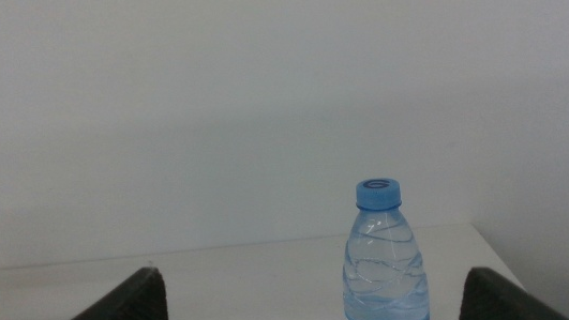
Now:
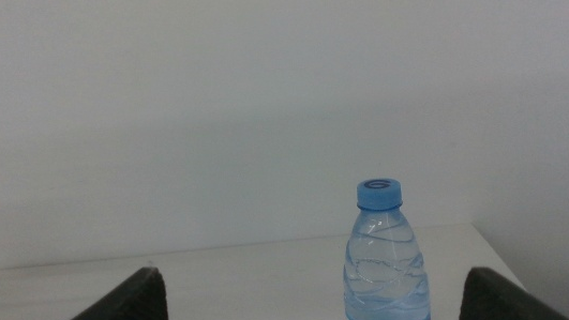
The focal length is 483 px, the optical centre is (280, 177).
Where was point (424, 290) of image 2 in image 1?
[424, 290]
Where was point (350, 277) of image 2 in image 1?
[350, 277]
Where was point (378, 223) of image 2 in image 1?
[377, 223]
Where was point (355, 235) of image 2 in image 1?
[354, 235]
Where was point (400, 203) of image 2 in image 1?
[399, 203]
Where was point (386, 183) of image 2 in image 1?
[385, 183]
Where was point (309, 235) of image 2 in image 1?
[308, 235]
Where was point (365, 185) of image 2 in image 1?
[364, 185]
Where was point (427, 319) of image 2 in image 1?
[426, 319]
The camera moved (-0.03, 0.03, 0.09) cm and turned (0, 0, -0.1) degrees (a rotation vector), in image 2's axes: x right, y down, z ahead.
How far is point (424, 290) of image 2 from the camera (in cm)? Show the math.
Match in image 1: (424, 290)
Lens distortion: small
Corrected for the turn = (424, 290) rotated by (0, 0, 0.1) degrees = (424, 290)
Disparity in x = 424 - 424 = 0 px, too small to triangulate
Depth by eye ≈ 36.6 cm
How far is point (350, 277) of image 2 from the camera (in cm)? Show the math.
Match in image 1: (350, 277)
Lens distortion: small
Corrected for the turn = (350, 277) rotated by (0, 0, 0.1) degrees = (350, 277)
Disparity in x = 350 - 350 = 0 px, too small to triangulate
Depth by eye ≈ 36.3 cm
